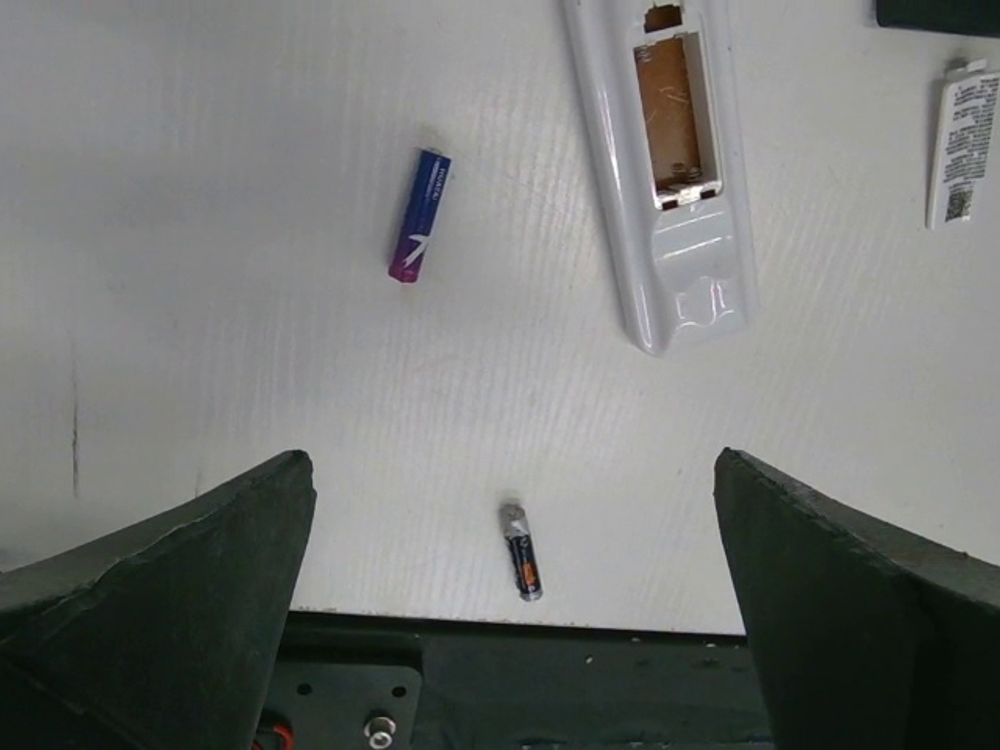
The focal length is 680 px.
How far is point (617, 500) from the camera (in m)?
0.285
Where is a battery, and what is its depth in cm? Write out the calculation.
Position in the image: (513, 514)
Edge pixels: (510, 503), (531, 601)
Size in pixels = sqrt((531 - 510)^2 + (601 - 503)^2) = 100 px
Actual size: about 4.4 cm
Depth = focal length * actual size / size in pixels = 680 * 4.4 / 100 = 29.9 cm
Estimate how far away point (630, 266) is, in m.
0.233
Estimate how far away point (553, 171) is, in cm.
23.2
